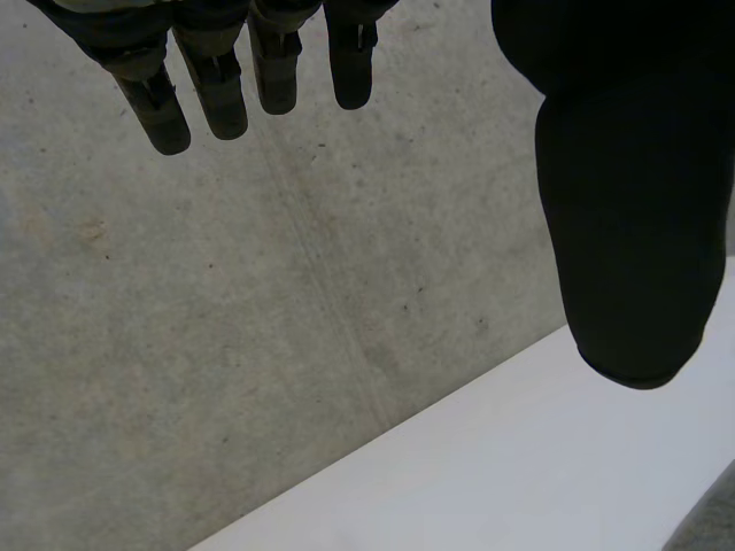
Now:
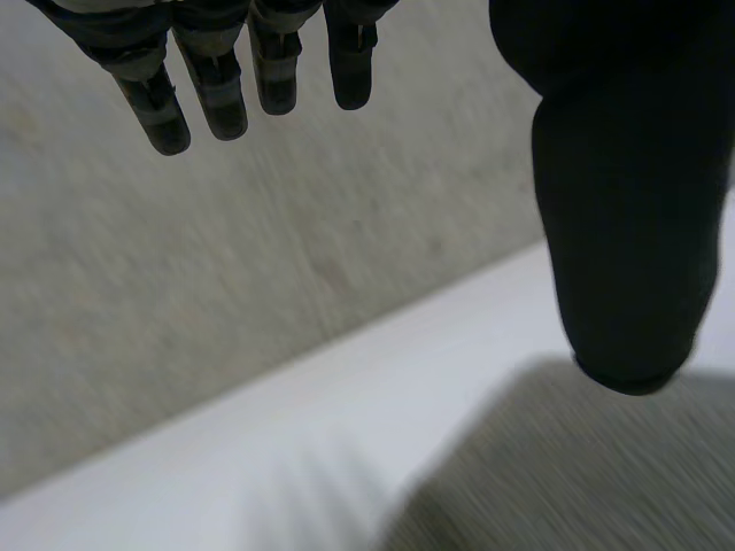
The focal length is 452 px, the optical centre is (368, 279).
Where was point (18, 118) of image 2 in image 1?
[92, 230]
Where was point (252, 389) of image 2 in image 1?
[311, 485]
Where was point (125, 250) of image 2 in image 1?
[186, 349]
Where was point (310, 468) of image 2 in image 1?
out of view
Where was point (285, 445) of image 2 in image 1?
out of view
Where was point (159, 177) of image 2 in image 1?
[218, 275]
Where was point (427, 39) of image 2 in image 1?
[459, 132]
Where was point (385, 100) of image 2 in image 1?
[424, 189]
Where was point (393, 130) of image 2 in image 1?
[433, 216]
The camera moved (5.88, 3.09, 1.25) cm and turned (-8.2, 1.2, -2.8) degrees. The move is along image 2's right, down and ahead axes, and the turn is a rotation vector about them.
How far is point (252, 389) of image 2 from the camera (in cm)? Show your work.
Match in image 1: (311, 485)
Lens distortion: small
Corrected for the turn = (311, 485) rotated by (8.2, -1.2, 2.8) degrees = (297, 409)
Disparity in x = 297 - 252 = 45 px
Pixels from centre = 297 - 368 = -71 px
Depth = (focal length * move right - pixels from centre * move ahead) / disparity = (452 * 5.88 - (-71) * 1.25) / 45 = (2657.76 - (-88.75)) / 45 = 2746.51 / 45 = 61.0 cm
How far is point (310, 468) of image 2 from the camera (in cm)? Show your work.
Match in image 1: out of view, so can't triangulate
Depth by eye: about 36.7 cm
